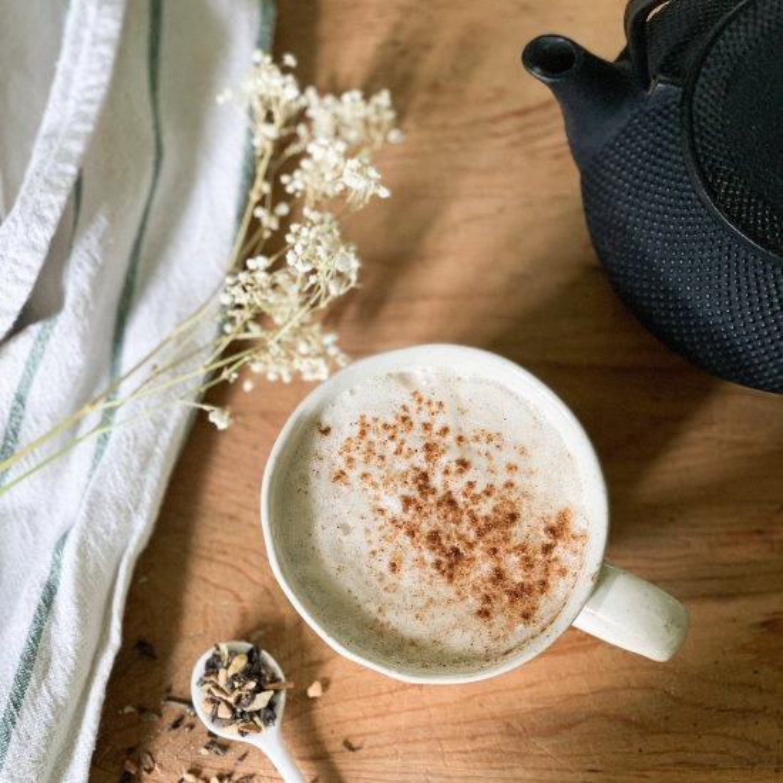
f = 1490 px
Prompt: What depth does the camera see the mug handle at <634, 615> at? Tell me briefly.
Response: Roughly 15.7 inches.

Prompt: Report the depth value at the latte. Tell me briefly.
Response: Roughly 16.2 inches from the viewpoint.

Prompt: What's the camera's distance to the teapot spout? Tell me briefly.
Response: Looks like 15.6 inches.

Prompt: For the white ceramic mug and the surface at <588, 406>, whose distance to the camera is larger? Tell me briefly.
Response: the surface at <588, 406>

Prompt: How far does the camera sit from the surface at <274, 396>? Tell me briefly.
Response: 18.4 inches or so.

